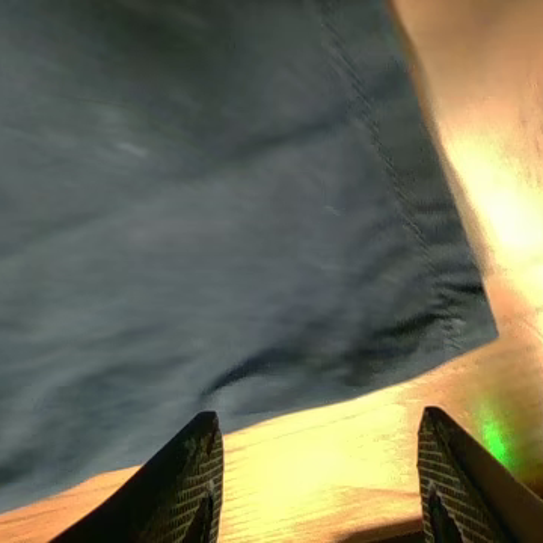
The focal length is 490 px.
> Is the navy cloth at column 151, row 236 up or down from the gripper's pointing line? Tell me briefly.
The gripper should go up.
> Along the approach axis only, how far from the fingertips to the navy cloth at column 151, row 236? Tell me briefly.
About 53 millimeters, forward only.
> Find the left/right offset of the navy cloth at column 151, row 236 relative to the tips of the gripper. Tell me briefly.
Maybe 45 millimeters left.
